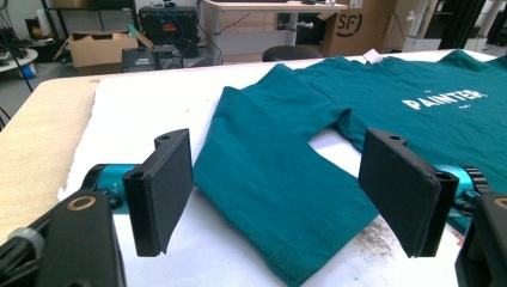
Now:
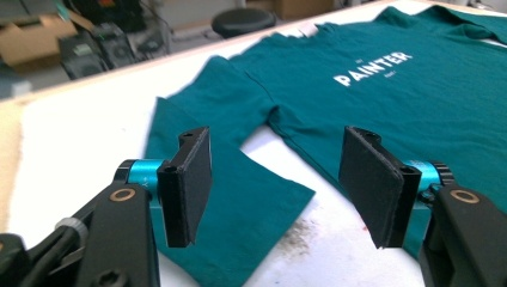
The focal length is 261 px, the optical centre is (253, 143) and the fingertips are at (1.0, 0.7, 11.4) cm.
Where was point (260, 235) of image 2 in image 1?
[334, 225]
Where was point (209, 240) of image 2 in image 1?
[278, 220]
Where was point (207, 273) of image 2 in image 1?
[276, 248]
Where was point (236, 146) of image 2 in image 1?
[304, 140]
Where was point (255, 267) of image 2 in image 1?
[330, 255]
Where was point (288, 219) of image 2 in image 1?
[365, 215]
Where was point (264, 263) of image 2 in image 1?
[340, 255]
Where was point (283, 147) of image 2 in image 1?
[352, 150]
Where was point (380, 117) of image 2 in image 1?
[461, 141]
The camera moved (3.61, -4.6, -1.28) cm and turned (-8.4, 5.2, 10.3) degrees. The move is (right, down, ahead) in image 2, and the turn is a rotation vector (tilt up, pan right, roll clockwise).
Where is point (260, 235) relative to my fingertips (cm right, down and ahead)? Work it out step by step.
Match in image 1: (334, 225)
Lens distortion: small
With the camera's turn undone = (334, 225) rotated by (8.4, -5.2, -10.3) degrees = (316, 171)
Shift in y = 171 - 235 = -64 px
Pixels from centre = 171 - 143 = 28 px
Depth = (focal length * move down - pixels from centre * move ahead) / shift = (261 * (-4.6) - 28 * (-1.28)) / (-64) = (-1200.6 - (-35.84)) / (-64) = -1164.76 / (-64) = 18.2 cm
Right of the camera = (x - centre x) * depth / focal length = (260 - 253) * 18.2 / 261 = 0.5 cm
Down from the camera = (y - centre y) * depth / focal length = (235 - 143) * 18.2 / 261 = 6.4 cm
Offset = (right, down, depth) - fingertips = (0.5, 6.4, 18.2) - (1.0, 0.7, 11.4) = (-0.5, 5.7, 6.8) cm
Between the fingers? no
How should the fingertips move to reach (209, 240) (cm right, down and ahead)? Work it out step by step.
Match in image 1: (278, 220)
Lens distortion: small
With the camera's turn undone = (278, 220) rotated by (8.4, -5.2, -10.3) degrees = (263, 176)
Shift in y = 176 - 240 = -64 px
Pixels from centre = 176 - 143 = 33 px
Depth = (focal length * move down - pixels from centre * move ahead) / shift = (261 * (-4.6) - 33 * (-1.28)) / (-64) = (-1200.6 - (-42.24)) / (-64) = -1158.36 / (-64) = 18.1 cm
Right of the camera = (x - centre x) * depth / focal length = (209 - 253) * 18.1 / 261 = -3.1 cm
Down from the camera = (y - centre y) * depth / focal length = (240 - 143) * 18.1 / 261 = 6.7 cm
Offset = (right, down, depth) - fingertips = (-3.1, 6.7, 18.1) - (1.0, 0.7, 11.4) = (-4.1, 6.0, 6.7) cm
Between the fingers? no
